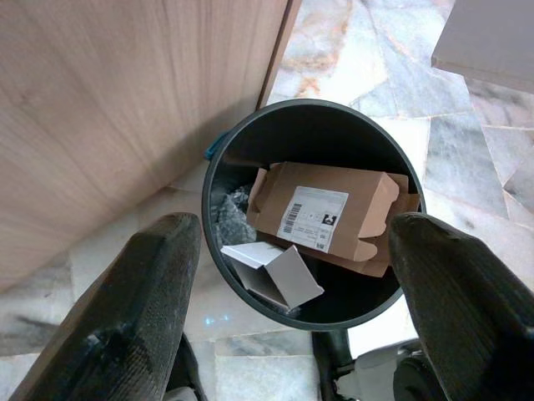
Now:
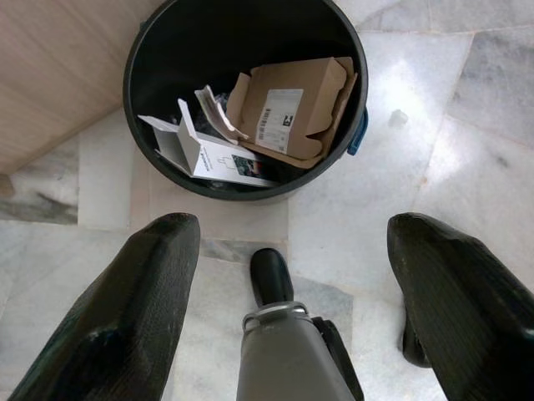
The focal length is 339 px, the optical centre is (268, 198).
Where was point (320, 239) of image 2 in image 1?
hidden
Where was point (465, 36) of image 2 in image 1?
[425, 120]
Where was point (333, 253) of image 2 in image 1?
[356, 329]
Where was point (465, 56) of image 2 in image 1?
[427, 137]
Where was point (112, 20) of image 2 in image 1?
[163, 143]
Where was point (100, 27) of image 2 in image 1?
[151, 151]
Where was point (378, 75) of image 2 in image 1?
hidden
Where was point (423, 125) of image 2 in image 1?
hidden
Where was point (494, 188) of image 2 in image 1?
hidden
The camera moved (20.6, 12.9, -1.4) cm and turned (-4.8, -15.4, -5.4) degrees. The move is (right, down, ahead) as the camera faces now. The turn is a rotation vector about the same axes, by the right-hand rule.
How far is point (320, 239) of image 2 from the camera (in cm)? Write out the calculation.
Same point in image 1: hidden, so can't triangulate
Estimated depth ≈ 64.7 cm
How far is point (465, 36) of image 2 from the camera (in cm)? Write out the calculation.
Same point in image 1: (425, 120)
Lens distortion: small
With the camera's turn undone = (425, 120) rotated by (4.8, 15.4, 5.4) degrees = (571, 94)
Shift in x = 571 - 465 = 106 px
Pixels from centre = 571 - 268 = 303 px
Depth = (focal length * move right - pixels from centre * move ahead) / shift = (339 * 20.6 - 303 * (-1.4)) / 106 = (6983.4 - (-424.2)) / 106 = 7407.6 / 106 = 69.9 cm
